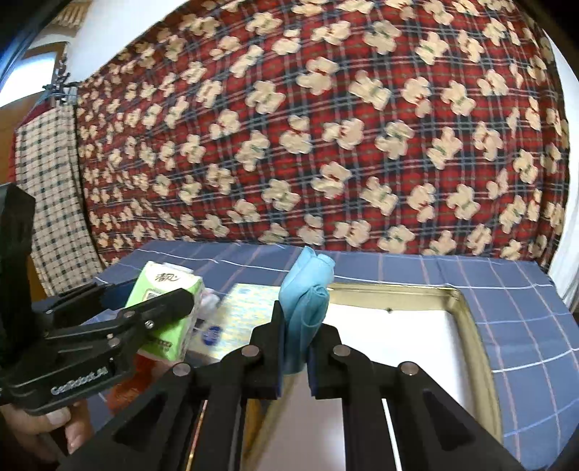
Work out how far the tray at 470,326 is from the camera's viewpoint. 7.2 inches
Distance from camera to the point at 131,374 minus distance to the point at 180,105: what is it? -13.1 inches
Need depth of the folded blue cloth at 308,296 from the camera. 3.7 inches
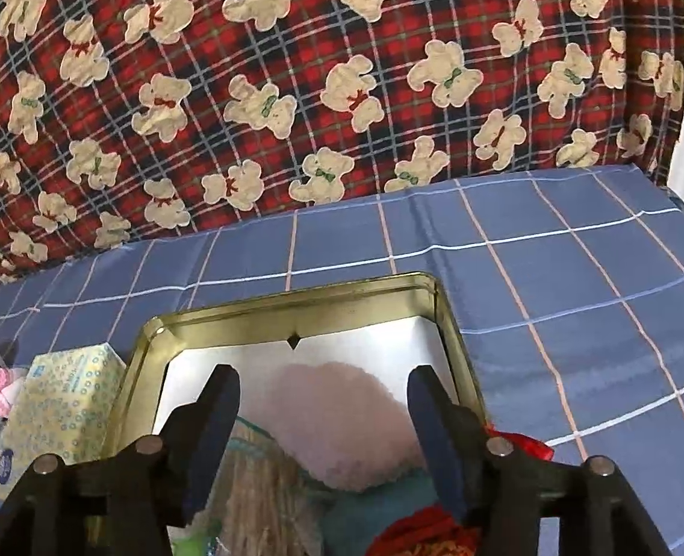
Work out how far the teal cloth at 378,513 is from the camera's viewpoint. 5.5 inches
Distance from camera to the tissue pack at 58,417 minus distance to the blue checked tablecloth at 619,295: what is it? -2.6 inches
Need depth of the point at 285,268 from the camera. 13.1 inches
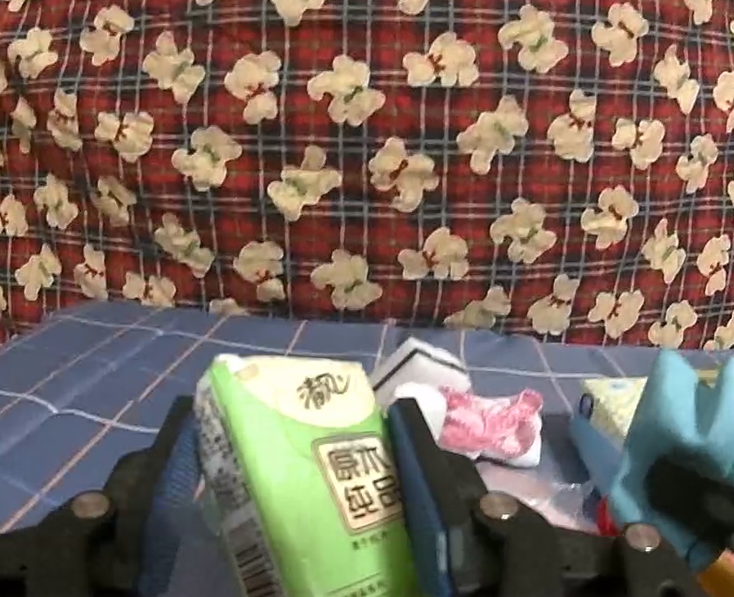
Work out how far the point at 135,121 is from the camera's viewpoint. 19.1 inches
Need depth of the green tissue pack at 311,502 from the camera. 3.6 inches
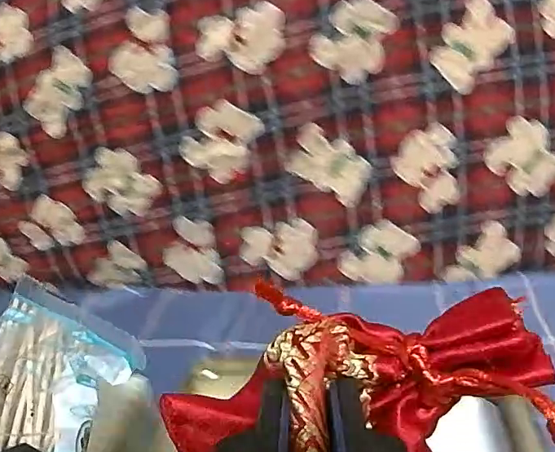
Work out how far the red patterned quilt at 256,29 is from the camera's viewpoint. 16.0 inches
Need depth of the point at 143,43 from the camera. 16.4 inches
